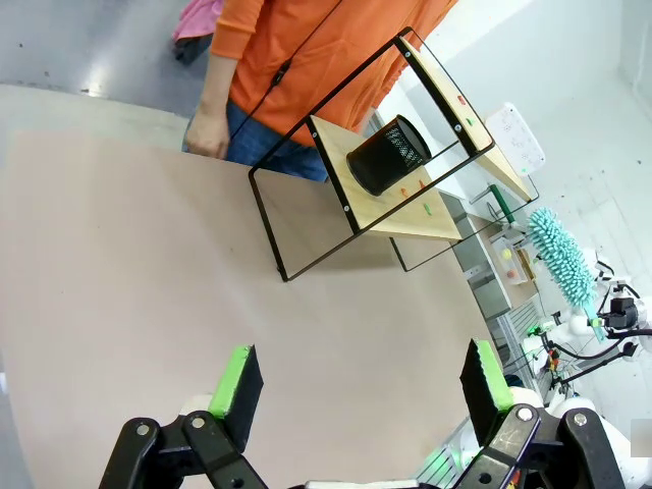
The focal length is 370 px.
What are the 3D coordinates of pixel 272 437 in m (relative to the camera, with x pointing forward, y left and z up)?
(0.431, 0.078, -0.222)

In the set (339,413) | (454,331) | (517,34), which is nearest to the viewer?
(339,413)

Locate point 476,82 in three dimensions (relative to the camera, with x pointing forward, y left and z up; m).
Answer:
(2.545, -1.142, 1.453)

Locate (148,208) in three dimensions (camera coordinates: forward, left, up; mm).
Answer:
(467, 259, 78)

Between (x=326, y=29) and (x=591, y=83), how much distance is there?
3.751 m

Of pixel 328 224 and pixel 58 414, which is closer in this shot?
pixel 58 414

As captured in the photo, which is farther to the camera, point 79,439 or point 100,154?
point 100,154

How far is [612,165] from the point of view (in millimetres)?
2825

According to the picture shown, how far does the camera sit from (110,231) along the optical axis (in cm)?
40.4

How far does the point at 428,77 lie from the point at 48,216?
0.494 m

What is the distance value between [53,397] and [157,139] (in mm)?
1348

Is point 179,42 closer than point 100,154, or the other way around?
point 100,154

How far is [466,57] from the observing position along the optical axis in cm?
230.9

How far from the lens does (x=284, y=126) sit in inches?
27.48

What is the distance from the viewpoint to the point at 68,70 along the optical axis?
1.096 metres

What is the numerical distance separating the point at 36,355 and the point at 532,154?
2.678ft

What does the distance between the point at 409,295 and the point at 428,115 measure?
2.162m

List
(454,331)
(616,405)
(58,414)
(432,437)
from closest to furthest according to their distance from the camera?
(58,414) → (432,437) → (454,331) → (616,405)

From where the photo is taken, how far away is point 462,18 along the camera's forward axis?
2.132 m

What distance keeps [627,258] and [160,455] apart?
12.660 ft

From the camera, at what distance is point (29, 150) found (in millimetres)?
347

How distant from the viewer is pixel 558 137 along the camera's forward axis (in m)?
3.177

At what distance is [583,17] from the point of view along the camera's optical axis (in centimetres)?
207.5
